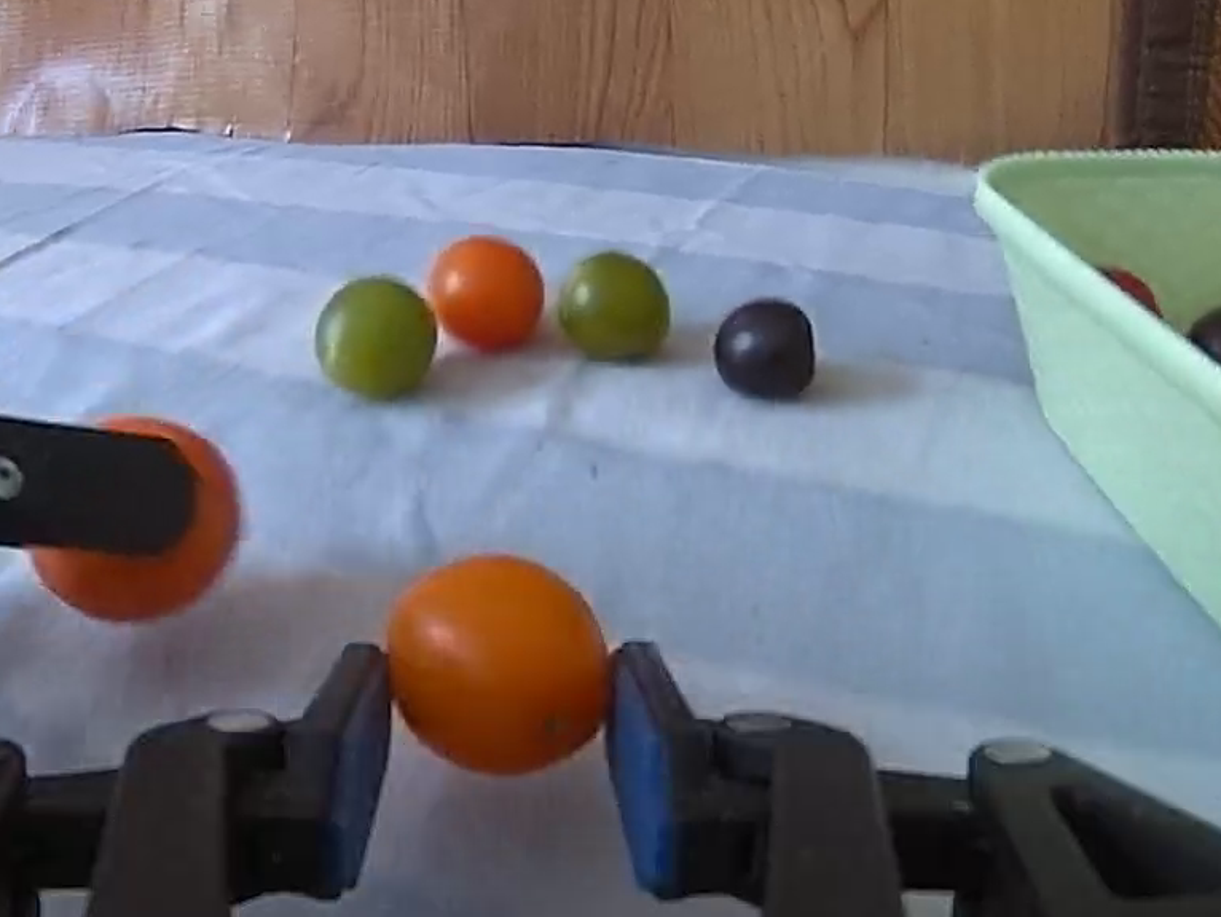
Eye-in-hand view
Is pulling the small orange fruit at pixel (x=498, y=664) to the left in the photo a way to move it away from the dark plum?
A) no B) yes
=> B)
A bar sliding in from the right side of the image would reach which one last, the dark plum or the small orange fruit at pixel (x=498, y=664)?
A) the small orange fruit B) the dark plum
=> A)
In top-left-origin pixel coordinates, would checking whether the y of the dark plum is below the y of the small orange fruit at pixel (x=498, y=664) numerically return true?
A) no B) yes
=> B)
In a Cartesian frame with y pointing up over the image, would subtracting the y of the small orange fruit at pixel (x=498, y=664) from the y of the dark plum give a positive or negative number?
A) positive B) negative
=> A)
